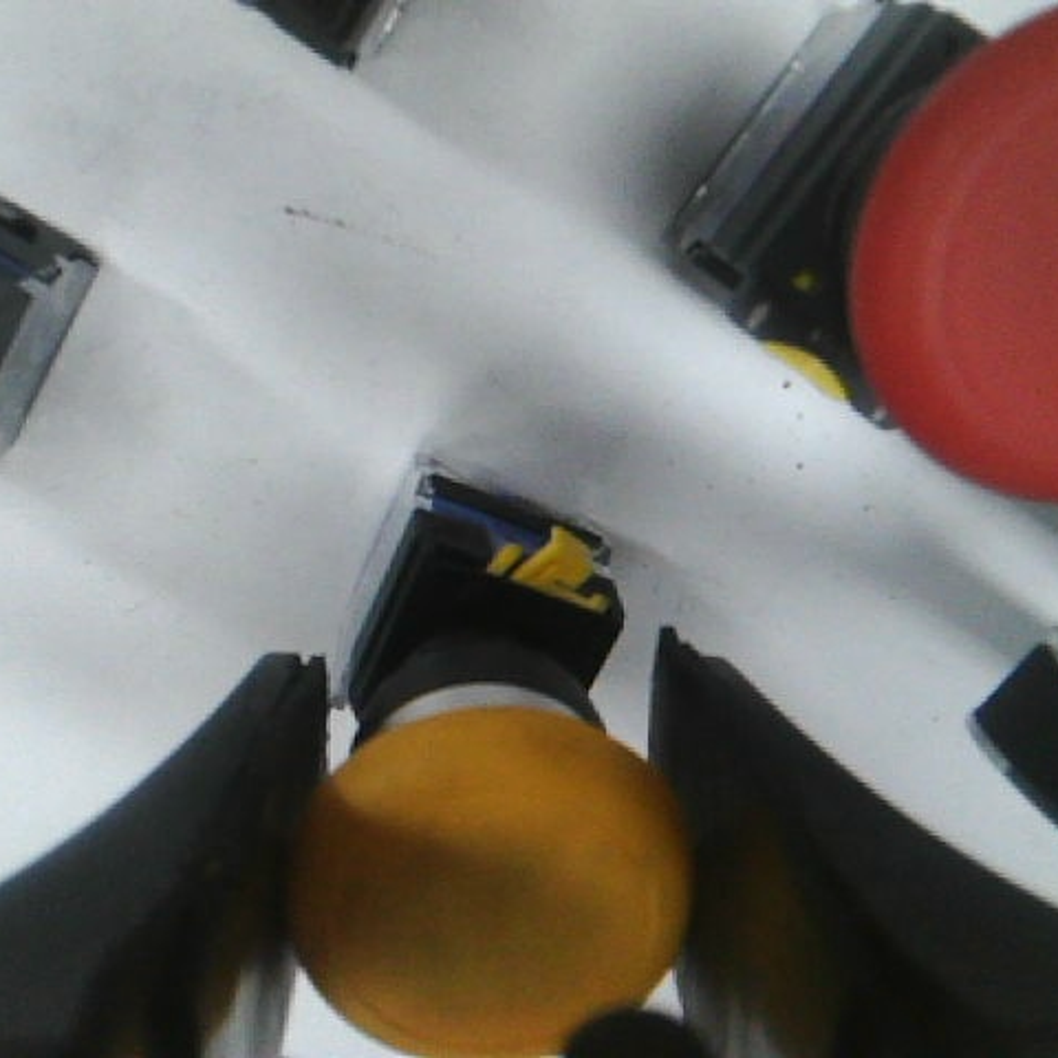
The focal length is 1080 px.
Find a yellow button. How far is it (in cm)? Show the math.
Position in the image: (490, 876)
Endpoints: (292, 882), (688, 882)
Span in pixels = 688 − 292 = 396 px
Actual span ≈ 3.6 cm
Distance = focal length × actual span ÷ span in pixels = 1080 × 3.6 ÷ 396 = 9.8 cm
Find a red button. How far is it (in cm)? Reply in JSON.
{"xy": [1023, 263], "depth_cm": 7.9}
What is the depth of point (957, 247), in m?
0.08
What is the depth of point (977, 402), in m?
0.08
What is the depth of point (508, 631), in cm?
13.5
